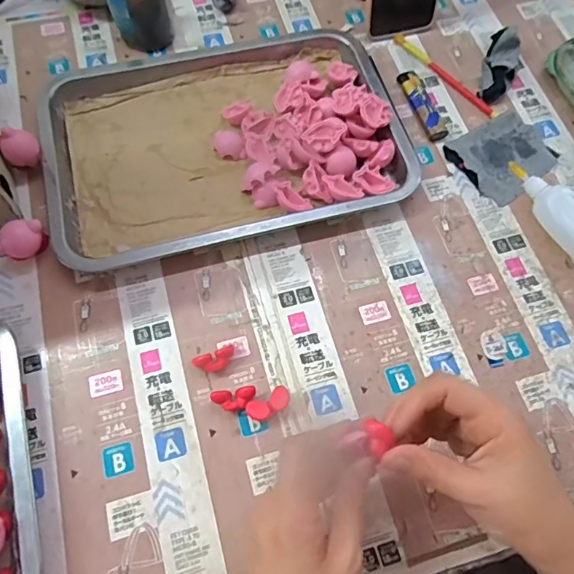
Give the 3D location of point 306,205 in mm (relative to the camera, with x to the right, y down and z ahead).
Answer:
(17, -70, 412)

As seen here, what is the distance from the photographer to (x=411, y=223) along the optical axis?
16.62 inches

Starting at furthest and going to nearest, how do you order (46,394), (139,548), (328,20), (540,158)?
(328,20), (540,158), (46,394), (139,548)

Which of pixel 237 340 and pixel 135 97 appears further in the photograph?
pixel 135 97

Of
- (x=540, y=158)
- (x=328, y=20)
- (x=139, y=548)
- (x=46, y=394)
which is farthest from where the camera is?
(x=328, y=20)

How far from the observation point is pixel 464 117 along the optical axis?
46.9 cm

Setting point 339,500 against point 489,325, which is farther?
point 489,325

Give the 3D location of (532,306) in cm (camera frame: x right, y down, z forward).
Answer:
(20.1, 1.6, 39.4)

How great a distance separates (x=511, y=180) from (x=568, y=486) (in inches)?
10.11

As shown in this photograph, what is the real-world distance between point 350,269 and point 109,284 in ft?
0.645

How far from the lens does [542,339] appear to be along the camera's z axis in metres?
0.383

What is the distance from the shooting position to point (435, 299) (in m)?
0.393

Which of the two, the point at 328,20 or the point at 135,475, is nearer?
the point at 135,475

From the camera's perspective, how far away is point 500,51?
1.589ft

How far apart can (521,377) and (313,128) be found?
0.875ft

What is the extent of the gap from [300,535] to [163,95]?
398mm

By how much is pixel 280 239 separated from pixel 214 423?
6.27 inches

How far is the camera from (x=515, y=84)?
492 millimetres

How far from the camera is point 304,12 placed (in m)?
0.520

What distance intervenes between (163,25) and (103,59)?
0.068m

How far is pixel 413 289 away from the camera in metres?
0.396

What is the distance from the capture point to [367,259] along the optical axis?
0.405 metres

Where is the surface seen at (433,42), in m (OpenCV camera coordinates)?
(0.155, -0.259, 0.510)
